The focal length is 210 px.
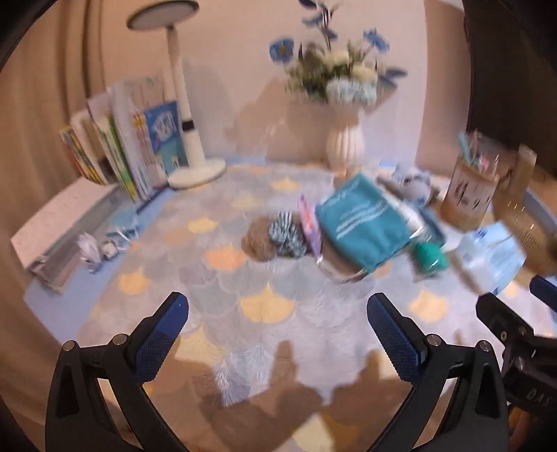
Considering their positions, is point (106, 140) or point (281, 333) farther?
point (106, 140)

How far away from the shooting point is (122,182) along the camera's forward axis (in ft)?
1.29

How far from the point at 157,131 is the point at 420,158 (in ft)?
2.31

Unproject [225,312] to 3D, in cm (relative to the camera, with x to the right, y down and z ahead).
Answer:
(-5.6, 8.8, 21.9)

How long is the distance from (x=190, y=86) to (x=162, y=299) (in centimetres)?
51.4

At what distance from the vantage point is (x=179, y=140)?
525 mm

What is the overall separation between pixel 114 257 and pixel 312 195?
380mm

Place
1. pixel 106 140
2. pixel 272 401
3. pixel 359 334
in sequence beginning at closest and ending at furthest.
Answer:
pixel 272 401 < pixel 359 334 < pixel 106 140

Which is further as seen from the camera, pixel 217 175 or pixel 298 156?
pixel 298 156

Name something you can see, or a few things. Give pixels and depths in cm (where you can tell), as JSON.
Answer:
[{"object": "folded teal cloth", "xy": [359, 222], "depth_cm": 25.0}, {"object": "pen cup", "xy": [470, 187]}, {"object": "grey plush toy", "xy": [413, 180], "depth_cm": 33.1}, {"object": "pale blue soft pack", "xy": [491, 257]}, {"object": "white desk lamp", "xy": [188, 138], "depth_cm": 46.9}, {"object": "striped blue-and-white scrunchie", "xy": [287, 234], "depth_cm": 26.5}]

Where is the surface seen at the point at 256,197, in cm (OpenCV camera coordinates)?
(-3.7, -6.4, 39.1)

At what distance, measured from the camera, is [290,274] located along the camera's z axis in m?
0.26

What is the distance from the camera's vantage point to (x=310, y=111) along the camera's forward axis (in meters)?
0.46

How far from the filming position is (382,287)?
229 mm

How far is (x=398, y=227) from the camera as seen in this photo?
22.8cm

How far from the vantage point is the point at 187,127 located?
0.46m

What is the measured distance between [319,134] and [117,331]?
0.57 m

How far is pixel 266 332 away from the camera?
199 millimetres
